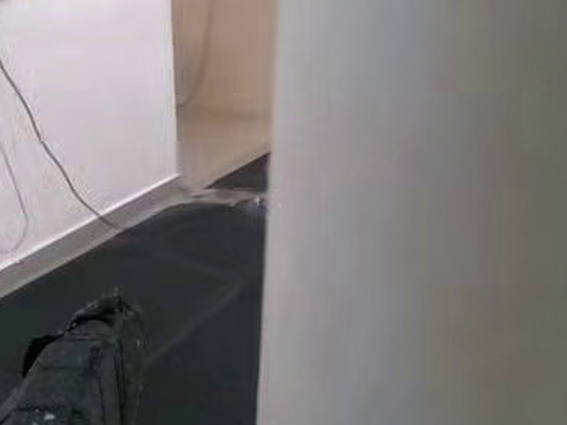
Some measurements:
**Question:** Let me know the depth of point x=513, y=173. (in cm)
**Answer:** 4.0

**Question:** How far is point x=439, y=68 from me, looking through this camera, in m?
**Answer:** 0.039

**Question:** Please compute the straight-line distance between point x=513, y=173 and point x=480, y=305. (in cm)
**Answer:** 0.9

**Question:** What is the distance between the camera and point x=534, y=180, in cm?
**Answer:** 4.0

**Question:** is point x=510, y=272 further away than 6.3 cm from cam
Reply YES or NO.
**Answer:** NO

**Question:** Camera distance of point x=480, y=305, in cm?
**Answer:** 4.3

